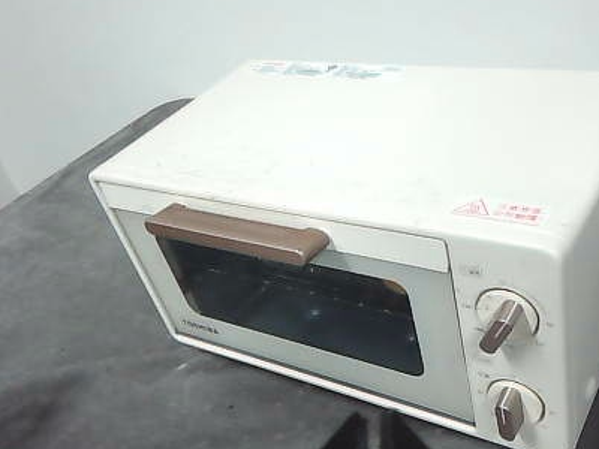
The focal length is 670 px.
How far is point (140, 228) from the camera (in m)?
0.527
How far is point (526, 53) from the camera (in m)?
0.796
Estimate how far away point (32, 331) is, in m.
0.709
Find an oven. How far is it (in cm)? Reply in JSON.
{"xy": [388, 244], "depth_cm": 39.5}
